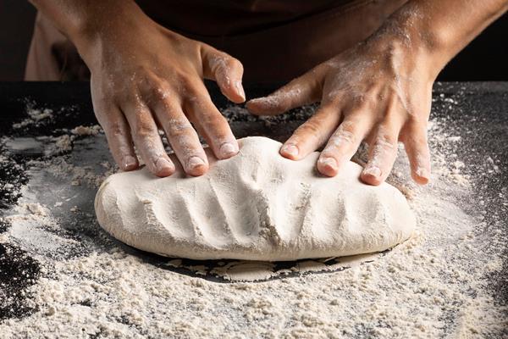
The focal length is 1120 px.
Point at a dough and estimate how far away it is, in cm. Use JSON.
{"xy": [255, 210], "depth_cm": 103.0}
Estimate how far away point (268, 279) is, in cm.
100.2
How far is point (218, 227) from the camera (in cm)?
102.5
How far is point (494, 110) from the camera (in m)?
1.296
